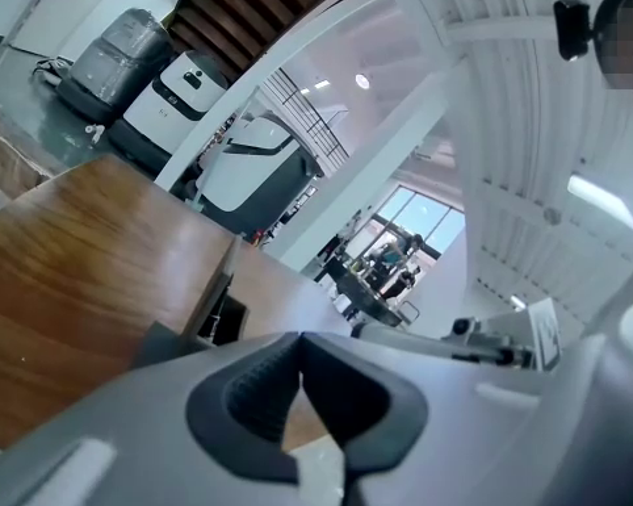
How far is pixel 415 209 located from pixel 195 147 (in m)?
7.241

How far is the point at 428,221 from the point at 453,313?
3.094 metres

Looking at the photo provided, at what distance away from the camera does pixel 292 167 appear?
54.77 inches

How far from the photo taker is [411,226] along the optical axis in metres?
6.552

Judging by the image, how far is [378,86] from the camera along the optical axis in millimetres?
4536

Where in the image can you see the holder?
[221,316]

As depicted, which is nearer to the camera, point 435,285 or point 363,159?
point 363,159

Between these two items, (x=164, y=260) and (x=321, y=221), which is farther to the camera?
(x=321, y=221)

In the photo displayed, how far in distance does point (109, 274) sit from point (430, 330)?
6.032 m

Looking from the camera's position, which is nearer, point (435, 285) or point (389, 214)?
point (435, 285)

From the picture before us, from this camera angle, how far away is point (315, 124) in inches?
232.98

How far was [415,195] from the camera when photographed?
22.581ft

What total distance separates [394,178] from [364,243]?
2.857 meters

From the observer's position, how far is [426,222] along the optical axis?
633.2 cm

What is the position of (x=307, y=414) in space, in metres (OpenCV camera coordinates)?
(-0.008, 0.274, 0.291)

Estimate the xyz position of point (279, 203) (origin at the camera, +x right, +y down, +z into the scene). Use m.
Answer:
(-0.288, -0.389, 1.485)

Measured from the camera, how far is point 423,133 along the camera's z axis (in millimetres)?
1261

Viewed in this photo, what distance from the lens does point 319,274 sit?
5.831 ft
